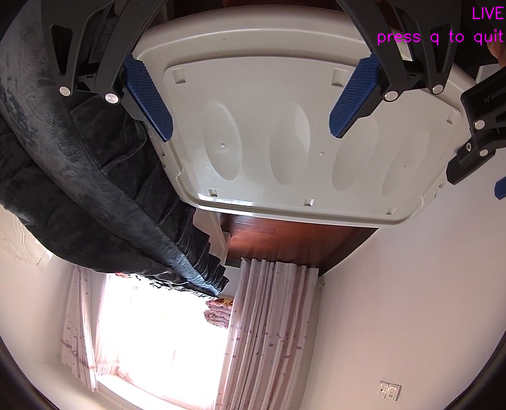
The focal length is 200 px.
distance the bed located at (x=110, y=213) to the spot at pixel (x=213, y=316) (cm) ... 193
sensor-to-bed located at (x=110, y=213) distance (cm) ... 34
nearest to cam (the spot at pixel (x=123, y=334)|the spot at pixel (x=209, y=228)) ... spot at pixel (x=209, y=228)
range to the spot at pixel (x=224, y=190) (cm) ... 45
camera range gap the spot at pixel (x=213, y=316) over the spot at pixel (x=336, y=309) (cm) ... 53
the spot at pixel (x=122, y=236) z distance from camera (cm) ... 43
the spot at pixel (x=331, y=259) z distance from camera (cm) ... 162
